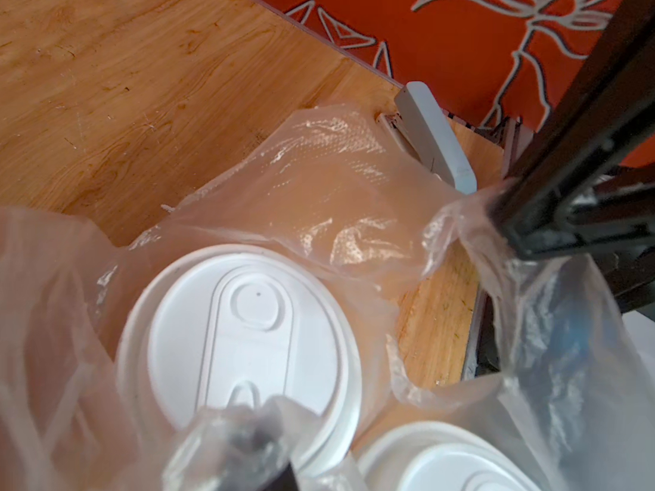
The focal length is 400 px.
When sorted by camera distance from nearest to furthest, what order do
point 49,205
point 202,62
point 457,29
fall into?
point 49,205 → point 202,62 → point 457,29

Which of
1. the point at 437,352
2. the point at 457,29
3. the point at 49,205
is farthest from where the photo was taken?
the point at 457,29

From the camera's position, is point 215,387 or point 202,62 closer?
point 215,387

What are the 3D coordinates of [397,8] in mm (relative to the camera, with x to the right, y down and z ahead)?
(103, -342, 618)

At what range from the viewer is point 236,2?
22.12 inches

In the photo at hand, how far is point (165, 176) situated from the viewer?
0.37m

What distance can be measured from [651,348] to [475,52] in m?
0.41

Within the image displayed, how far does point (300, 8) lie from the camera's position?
2.162 ft

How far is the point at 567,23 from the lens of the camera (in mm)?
574

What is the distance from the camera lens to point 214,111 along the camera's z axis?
17.16 inches

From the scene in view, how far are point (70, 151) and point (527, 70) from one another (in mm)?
620

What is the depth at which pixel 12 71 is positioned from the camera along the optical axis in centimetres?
35.0

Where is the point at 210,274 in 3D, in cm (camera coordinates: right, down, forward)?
(-3.5, 0.8, 11.4)

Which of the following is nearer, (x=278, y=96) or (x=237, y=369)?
(x=237, y=369)

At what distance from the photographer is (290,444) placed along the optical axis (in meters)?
0.09

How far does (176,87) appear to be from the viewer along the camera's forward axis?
432 mm

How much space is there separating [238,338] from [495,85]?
26.12 inches

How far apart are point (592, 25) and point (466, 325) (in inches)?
16.48

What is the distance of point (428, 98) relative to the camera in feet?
1.66

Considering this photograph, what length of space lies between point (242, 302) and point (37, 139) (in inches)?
13.60

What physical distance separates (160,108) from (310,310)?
0.37 metres

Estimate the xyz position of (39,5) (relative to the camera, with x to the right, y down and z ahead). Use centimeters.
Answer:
(-34.7, -27.2, 40.7)

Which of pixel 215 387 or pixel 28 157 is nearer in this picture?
pixel 215 387
